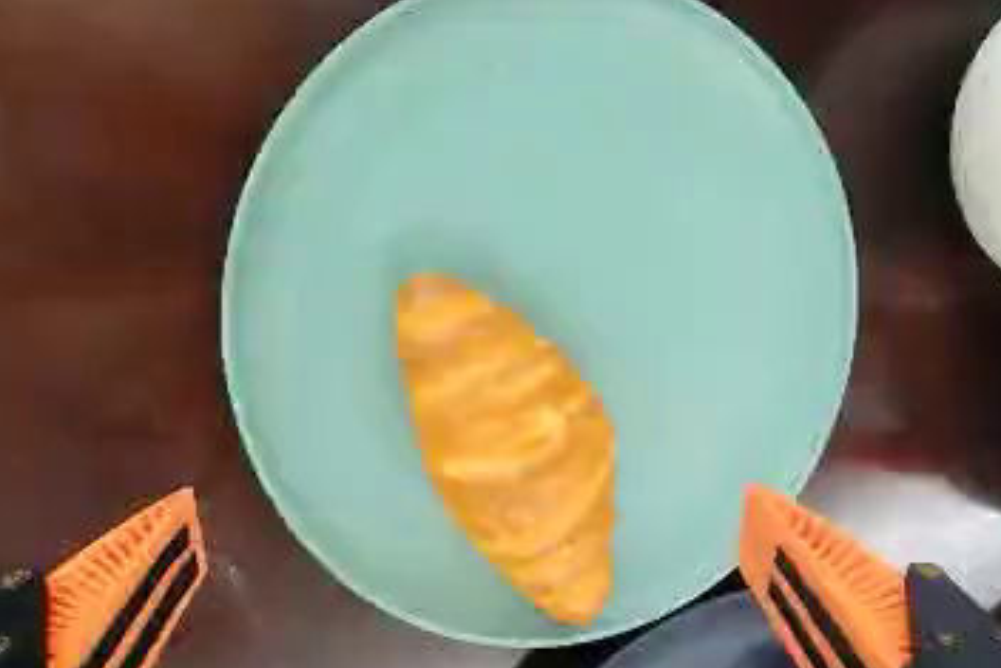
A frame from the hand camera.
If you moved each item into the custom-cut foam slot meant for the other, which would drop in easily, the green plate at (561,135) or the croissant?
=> the croissant
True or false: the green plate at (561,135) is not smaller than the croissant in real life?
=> true
